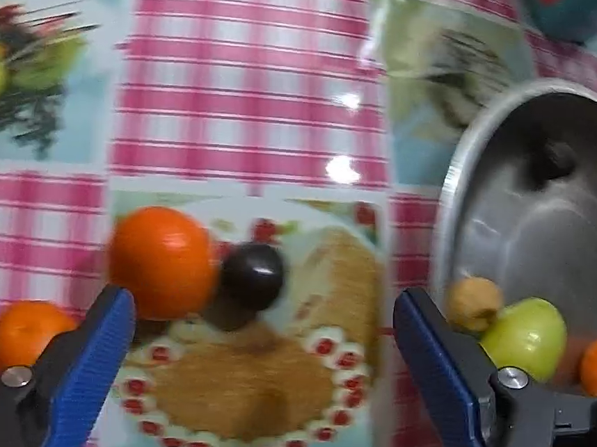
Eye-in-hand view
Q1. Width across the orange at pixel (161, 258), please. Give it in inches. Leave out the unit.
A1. 1.4

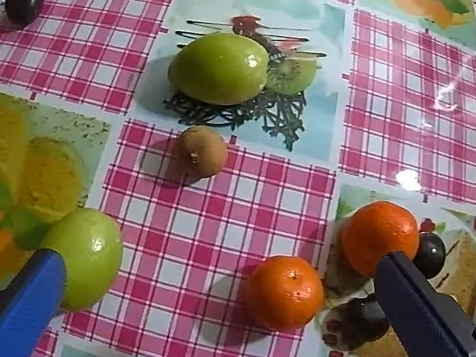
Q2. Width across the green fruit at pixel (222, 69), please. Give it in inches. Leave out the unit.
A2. 2.0

